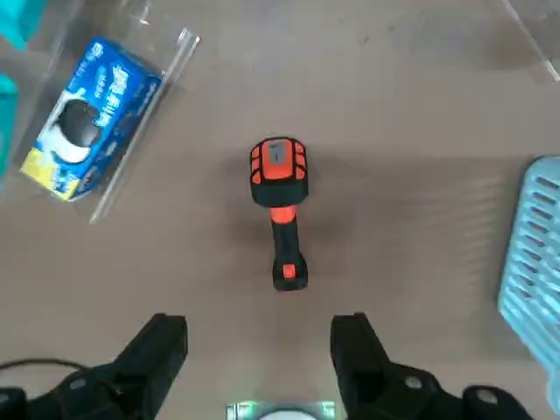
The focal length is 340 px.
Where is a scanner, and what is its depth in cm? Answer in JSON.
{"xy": [283, 210], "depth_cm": 40.3}
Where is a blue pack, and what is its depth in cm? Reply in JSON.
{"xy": [92, 119], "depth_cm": 36.1}
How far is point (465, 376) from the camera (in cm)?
58.9
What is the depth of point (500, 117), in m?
0.443
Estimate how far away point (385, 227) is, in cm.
49.5
